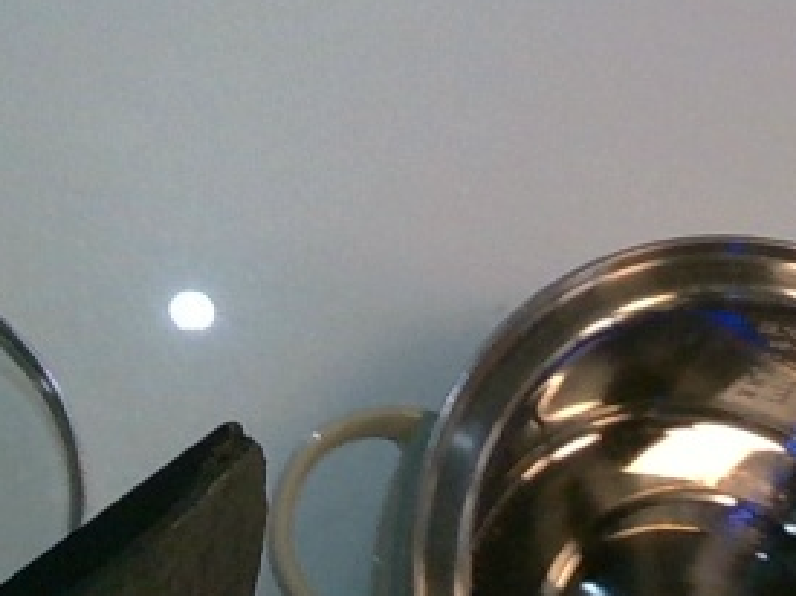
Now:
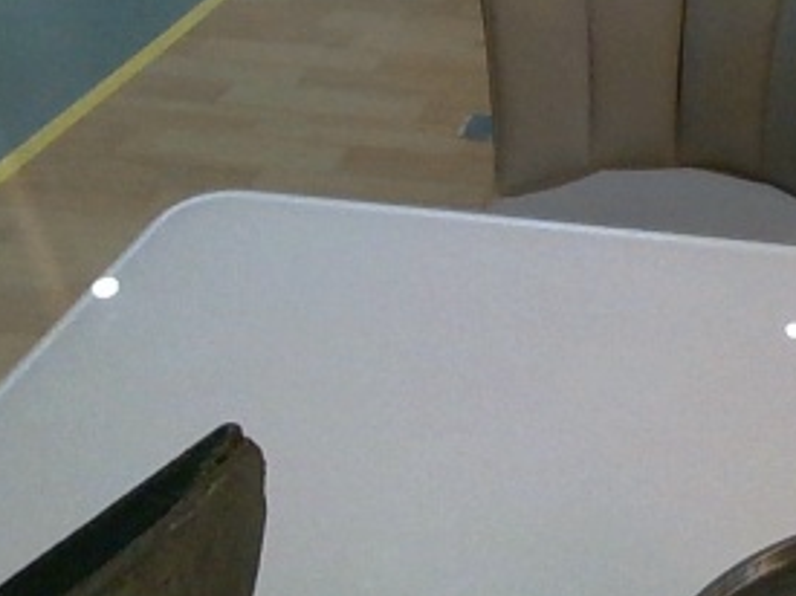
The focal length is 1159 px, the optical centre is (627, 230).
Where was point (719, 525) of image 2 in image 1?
[523, 188]
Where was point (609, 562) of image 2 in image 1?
[408, 215]
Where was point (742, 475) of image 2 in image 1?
[550, 139]
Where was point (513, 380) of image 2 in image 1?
[314, 1]
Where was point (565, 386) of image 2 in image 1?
[372, 16]
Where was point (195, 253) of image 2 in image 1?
out of view
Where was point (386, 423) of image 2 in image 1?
[167, 31]
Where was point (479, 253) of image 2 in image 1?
out of view
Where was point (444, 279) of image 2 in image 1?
out of view
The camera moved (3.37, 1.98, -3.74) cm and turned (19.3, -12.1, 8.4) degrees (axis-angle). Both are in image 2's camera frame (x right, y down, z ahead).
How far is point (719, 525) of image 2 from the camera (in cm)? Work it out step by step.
Match in image 1: (523, 188)
Lens distortion: small
With the camera's turn undone = (523, 188) rotated by (-19.3, 12.1, -8.4) degrees = (796, 588)
Shift in x = 796 - 719 = 77 px
Pixels from centre = 796 - 627 = 169 px
Depth = (focal length * move right - pixels from centre * move ahead) / shift = (1159 * 3.37 - 169 * (-3.74)) / 77 = (3905.83 - (-632.06)) / 77 = 4537.89 / 77 = 58.9 cm
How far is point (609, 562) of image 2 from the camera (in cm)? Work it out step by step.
Match in image 1: (408, 215)
Lens distortion: small
With the camera's turn undone = (408, 215) rotated by (-19.3, 12.1, -8.4) degrees = (681, 632)
Shift in x = 681 - 609 = 72 px
Pixels from centre = 681 - 627 = 54 px
Depth = (focal length * move right - pixels from centre * move ahead) / shift = (1159 * 3.37 - 54 * (-3.74)) / 72 = (3905.83 - (-201.96)) / 72 = 4107.79 / 72 = 57.1 cm
